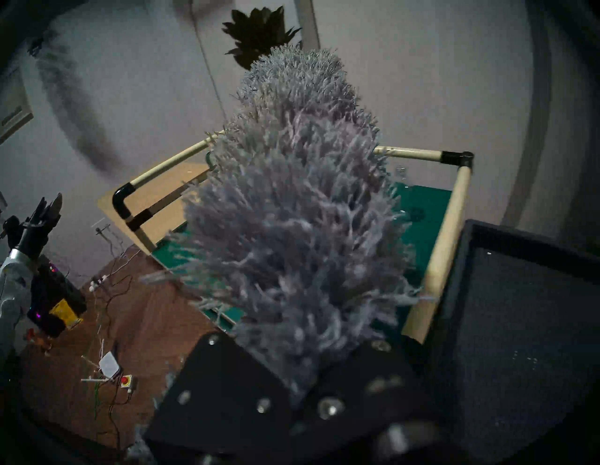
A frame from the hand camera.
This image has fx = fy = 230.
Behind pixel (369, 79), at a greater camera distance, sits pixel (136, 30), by 0.3 metres.
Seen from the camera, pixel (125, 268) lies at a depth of 2.0 metres.
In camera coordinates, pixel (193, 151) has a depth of 0.7 metres.
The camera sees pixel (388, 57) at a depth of 1.2 metres.
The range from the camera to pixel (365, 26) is 1.2 metres.
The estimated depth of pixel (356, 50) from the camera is 1.3 metres.
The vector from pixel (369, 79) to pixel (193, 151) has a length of 1.3 metres.
